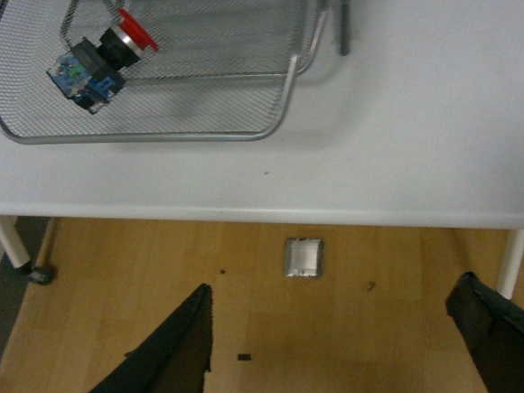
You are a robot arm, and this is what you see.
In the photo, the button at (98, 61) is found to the left of the gripper.
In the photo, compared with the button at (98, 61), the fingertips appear lower.
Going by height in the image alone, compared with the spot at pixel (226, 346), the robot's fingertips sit higher.
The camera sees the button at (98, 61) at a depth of 28 cm.
